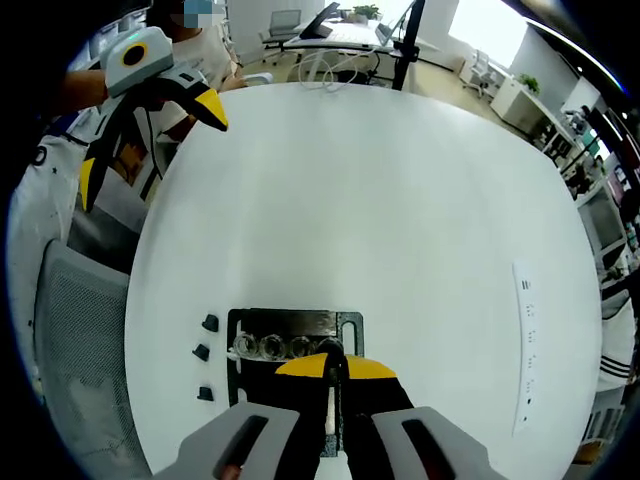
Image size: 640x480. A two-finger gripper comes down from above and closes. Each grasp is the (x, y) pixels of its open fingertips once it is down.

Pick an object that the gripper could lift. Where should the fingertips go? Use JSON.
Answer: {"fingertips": [[208, 340], [216, 306]]}

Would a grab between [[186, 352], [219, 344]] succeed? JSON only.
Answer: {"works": true}

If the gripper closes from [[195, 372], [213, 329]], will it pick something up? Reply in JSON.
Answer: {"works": false, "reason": "blocked"}

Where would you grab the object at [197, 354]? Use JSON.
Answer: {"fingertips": [[197, 363], [211, 339]]}

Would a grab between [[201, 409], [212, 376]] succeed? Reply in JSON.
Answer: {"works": true}

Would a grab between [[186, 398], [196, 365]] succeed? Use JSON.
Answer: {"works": false, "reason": "misses"}

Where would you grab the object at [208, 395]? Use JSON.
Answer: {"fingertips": [[203, 408], [212, 378]]}

